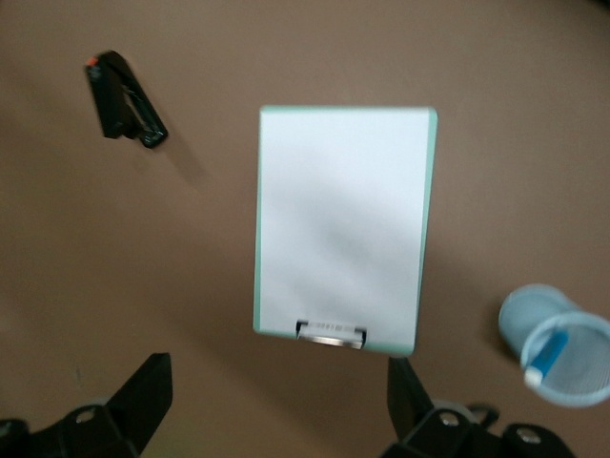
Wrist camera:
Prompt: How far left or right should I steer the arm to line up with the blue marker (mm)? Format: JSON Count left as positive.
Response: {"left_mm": -235}

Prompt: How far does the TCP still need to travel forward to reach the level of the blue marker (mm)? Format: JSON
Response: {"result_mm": 176}

